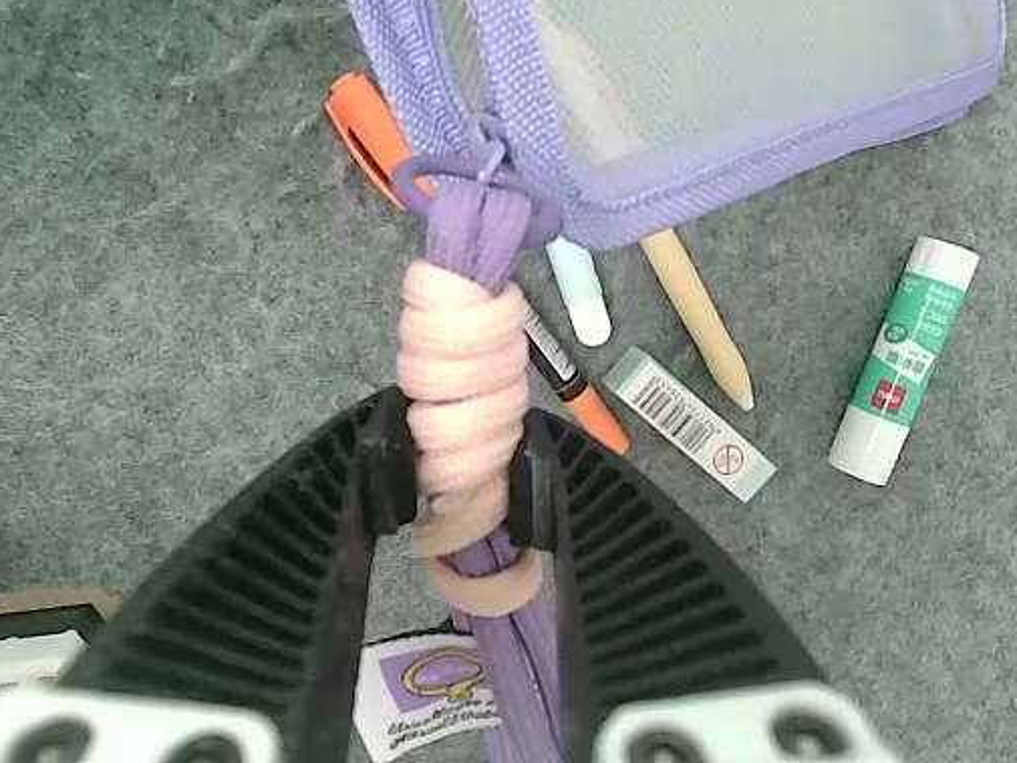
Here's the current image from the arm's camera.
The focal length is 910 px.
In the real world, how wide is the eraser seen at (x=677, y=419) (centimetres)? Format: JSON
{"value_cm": 1.6}
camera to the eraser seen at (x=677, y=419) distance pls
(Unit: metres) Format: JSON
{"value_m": 0.279}
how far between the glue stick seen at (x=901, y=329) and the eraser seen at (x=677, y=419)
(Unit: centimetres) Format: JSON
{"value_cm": 8.2}
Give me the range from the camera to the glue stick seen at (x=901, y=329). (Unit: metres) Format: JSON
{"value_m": 0.295}
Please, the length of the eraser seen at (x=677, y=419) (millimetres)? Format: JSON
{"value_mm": 61}
